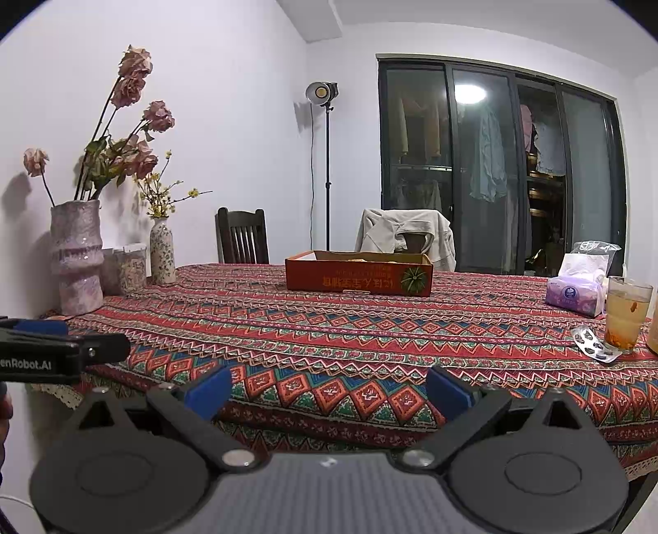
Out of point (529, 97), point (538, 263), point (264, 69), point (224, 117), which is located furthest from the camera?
point (538, 263)

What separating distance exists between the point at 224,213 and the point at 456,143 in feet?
6.024

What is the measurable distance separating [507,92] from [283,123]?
6.133 ft

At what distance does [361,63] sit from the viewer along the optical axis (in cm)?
190.6

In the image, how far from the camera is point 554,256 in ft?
10.234

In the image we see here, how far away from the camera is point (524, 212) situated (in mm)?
1973

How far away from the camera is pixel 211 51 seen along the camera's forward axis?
941 millimetres

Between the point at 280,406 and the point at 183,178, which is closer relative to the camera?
the point at 280,406

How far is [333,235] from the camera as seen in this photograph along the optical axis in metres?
2.202

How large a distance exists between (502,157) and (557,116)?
2.938 feet

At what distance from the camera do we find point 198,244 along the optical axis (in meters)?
1.104

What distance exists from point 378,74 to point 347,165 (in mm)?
845

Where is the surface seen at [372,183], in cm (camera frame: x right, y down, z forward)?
(31.0, -83.1, 211.7)

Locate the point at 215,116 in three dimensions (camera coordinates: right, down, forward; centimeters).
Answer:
(-49.3, -77.6, 108.4)

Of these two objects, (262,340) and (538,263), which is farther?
(538,263)

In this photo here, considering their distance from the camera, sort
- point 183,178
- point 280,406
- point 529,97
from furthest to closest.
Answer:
point 529,97
point 183,178
point 280,406

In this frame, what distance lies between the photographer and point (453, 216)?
7.079 feet

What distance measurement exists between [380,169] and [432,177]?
47.2cm

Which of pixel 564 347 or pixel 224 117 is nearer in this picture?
pixel 564 347

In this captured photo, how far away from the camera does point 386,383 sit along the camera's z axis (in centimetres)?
28.5

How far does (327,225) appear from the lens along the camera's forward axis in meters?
2.179

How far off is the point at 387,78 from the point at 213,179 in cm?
186.0

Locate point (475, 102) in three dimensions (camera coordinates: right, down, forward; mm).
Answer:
(1184, -1591, 1919)
